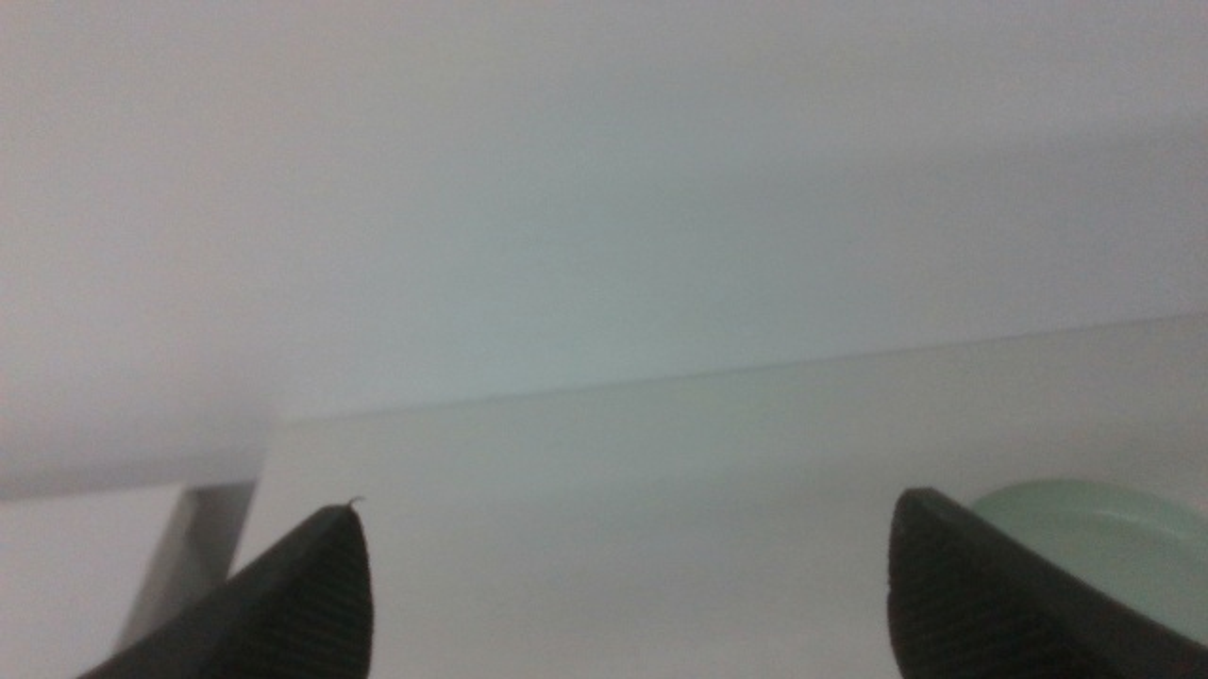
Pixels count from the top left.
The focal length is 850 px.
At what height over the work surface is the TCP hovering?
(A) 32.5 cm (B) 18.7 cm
A
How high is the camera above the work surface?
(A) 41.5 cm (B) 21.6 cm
A
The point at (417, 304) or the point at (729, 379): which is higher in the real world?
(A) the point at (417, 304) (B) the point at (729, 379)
A
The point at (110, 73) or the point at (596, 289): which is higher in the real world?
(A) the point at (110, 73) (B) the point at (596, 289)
A
